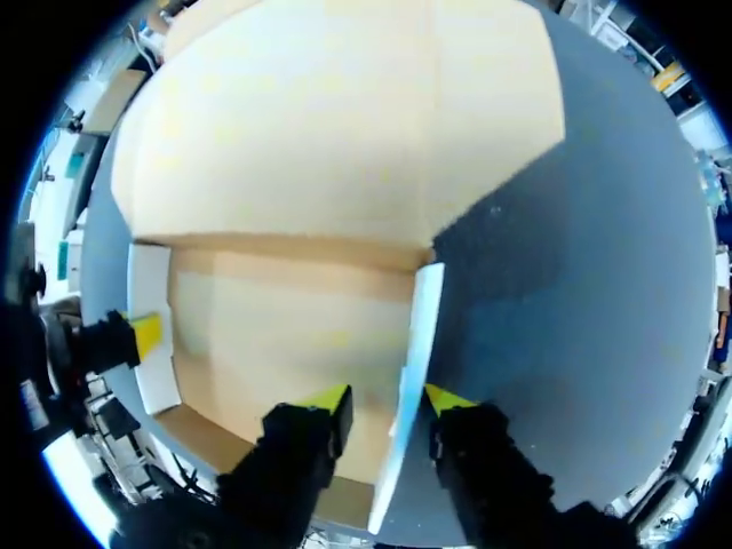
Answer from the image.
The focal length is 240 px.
Operator: If I'm looking through this camera, how far away is point (267, 292) in inches? Reply in plain English.
Robot: Approximately 4.8 in.
Operator: Straight-line distance, point (214, 380) to point (486, 270) in inches? Reply in plain English.
Robot: They're about 7.3 in apart.
Operator: Let me know the depth of point (527, 292). [inches] Reply in plain English.
Robot: 4.2 in, roughly.
Operator: the depth at point (538, 297) in inches? Reply in plain English.
Robot: 4.1 in from the camera.
Operator: distance from camera to point (407, 460) in inches? Reply in plain English.
Robot: Roughly 4.7 in.
Operator: From the camera's point of view, which is nearer: point (214, 380) or point (486, 270)? Reply in plain English.
Robot: It's point (486, 270).
Operator: what is distance of point (332, 325) to the camera
[inches] Reply in plain English.
Robot: I'd estimate 4.6 in.
Operator: dist point (538, 297) to point (267, 292) in inches? Reply in plain English.
Robot: Somewhere around 5.7 in.
